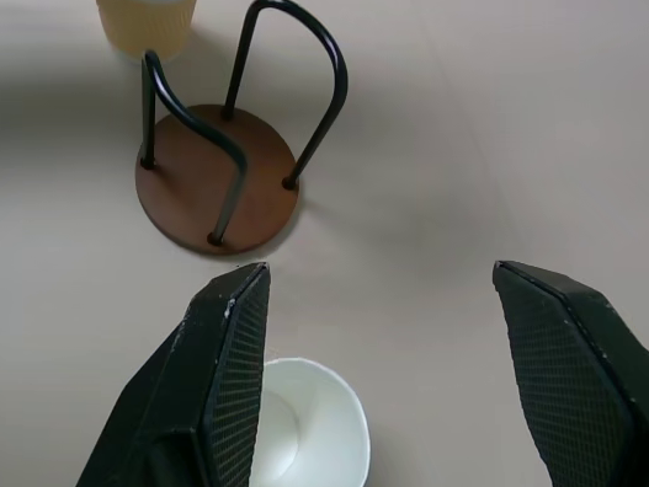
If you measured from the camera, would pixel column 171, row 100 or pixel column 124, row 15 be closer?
Pixel column 171, row 100.
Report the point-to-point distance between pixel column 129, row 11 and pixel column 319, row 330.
Approximately 22.4 cm.
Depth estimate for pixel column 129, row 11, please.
Approximately 28.3 cm.
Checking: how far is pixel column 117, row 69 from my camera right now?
Approximately 31.6 cm.
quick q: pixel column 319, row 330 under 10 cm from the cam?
No.
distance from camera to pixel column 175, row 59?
Approximately 32.8 cm.
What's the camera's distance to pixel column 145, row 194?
Approximately 29.5 cm.
